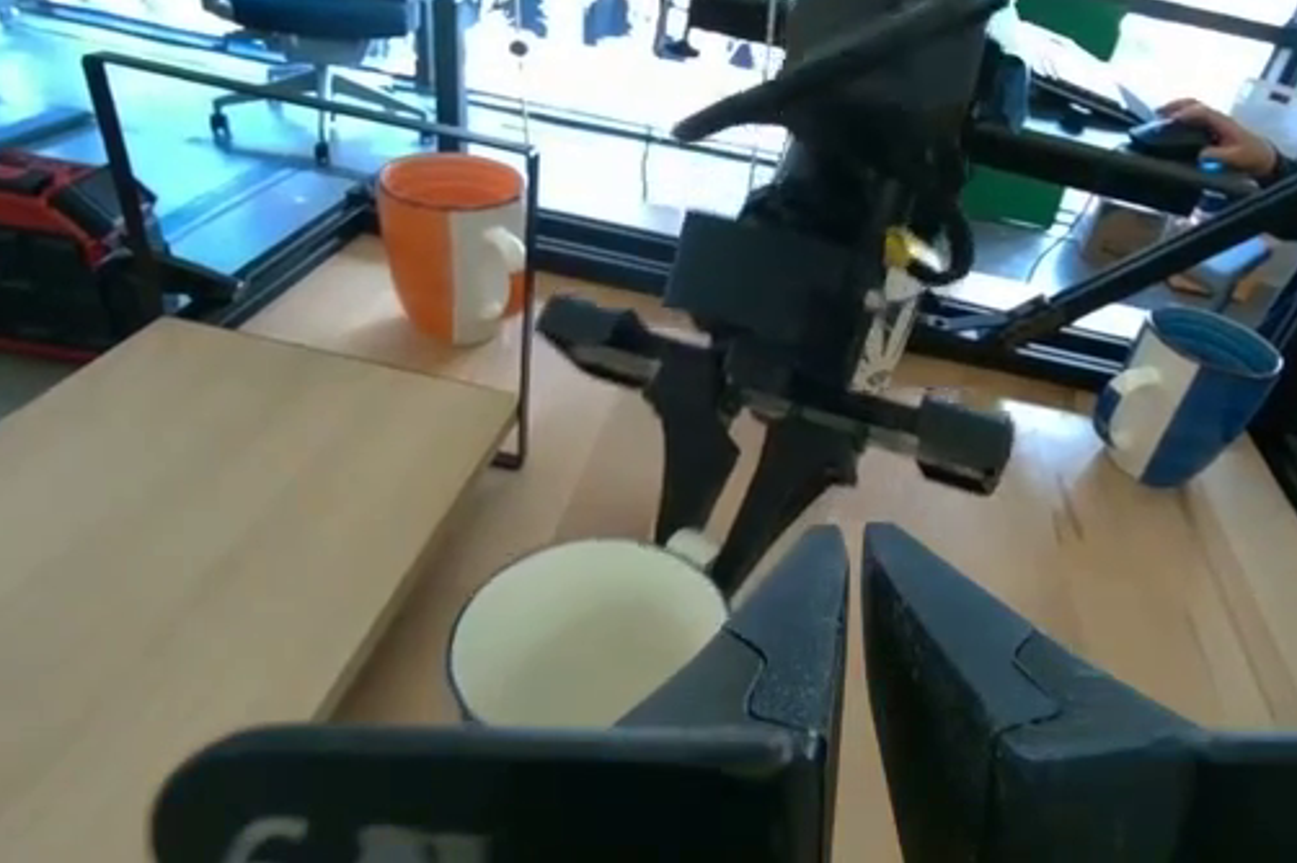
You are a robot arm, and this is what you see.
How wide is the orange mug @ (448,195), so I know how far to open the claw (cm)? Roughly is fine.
8cm
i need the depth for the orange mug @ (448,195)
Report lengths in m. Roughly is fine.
0.51m
